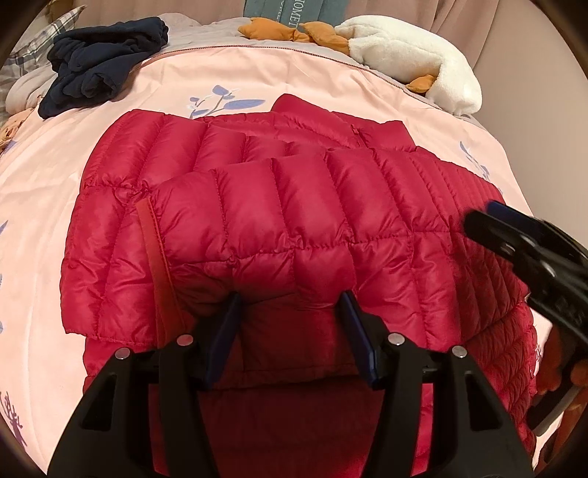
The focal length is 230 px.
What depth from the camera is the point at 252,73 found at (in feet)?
1.293

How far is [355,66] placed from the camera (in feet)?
1.377

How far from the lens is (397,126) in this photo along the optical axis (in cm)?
22.2

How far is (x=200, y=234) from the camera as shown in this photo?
107mm

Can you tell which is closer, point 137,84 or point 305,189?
point 305,189

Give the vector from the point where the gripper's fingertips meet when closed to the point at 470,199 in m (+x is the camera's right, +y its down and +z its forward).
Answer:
(0.161, -0.070, 0.025)

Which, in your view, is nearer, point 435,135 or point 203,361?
point 203,361

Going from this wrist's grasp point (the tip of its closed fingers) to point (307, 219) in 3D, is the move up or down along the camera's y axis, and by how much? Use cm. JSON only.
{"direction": "up", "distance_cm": 4.5}

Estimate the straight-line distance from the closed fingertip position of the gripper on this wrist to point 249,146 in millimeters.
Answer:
114

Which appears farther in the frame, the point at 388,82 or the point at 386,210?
the point at 388,82

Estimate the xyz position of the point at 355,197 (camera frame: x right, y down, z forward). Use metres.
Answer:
(0.037, -0.024, 0.127)

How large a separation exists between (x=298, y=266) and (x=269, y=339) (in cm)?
3.9

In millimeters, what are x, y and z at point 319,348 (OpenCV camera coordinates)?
(14, 54, 102)

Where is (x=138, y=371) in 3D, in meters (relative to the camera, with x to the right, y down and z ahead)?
(-0.055, 0.047, 0.057)

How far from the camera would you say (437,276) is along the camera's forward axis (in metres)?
0.119

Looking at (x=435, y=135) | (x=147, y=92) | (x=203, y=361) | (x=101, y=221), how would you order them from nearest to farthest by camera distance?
(x=203, y=361), (x=101, y=221), (x=147, y=92), (x=435, y=135)

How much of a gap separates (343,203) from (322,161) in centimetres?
3.4

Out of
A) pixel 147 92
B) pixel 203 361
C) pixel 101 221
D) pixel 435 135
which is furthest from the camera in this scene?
pixel 435 135

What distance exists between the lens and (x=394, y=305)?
0.111 meters

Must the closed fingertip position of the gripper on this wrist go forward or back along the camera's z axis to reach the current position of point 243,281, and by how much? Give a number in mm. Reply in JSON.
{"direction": "back", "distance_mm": 23}

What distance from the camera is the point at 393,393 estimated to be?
0.048 meters

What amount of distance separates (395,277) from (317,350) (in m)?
0.058

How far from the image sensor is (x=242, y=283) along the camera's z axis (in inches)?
4.25

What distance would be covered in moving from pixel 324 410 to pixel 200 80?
50.2 cm

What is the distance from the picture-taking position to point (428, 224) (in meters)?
0.130

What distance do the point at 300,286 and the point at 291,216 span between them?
0.119 feet

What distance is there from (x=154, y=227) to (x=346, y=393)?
130 mm
